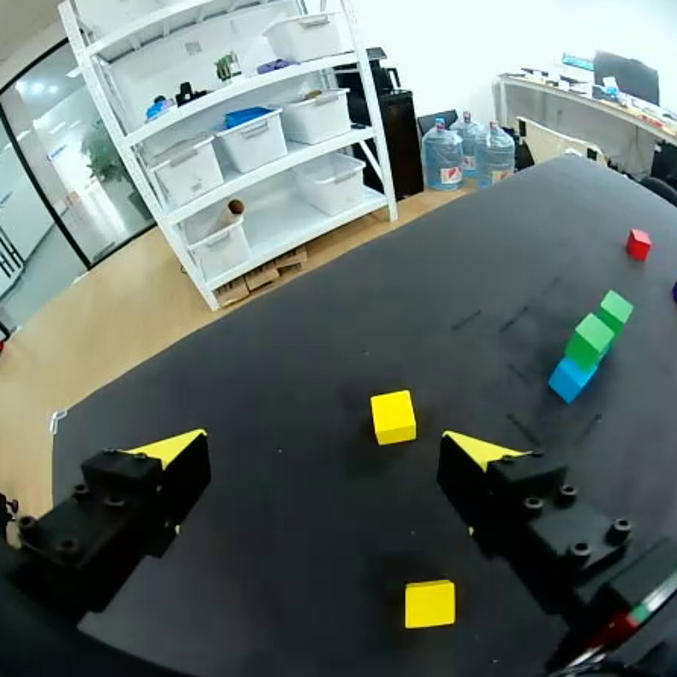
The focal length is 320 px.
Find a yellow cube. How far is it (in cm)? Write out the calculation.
Pixel: (393, 419)
Opposite edges: (374, 421), (413, 414)
Size in pixels = √((413 - 374)² + (421 - 414)²) = 40 px
Physical size ≈ 2.9 cm
Depth = focal length · physical size / size in pixels = 320 · 2.9 / 40 = 23.2 cm
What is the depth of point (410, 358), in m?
0.28
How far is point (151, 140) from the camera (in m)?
1.27
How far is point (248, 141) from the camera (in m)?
1.15
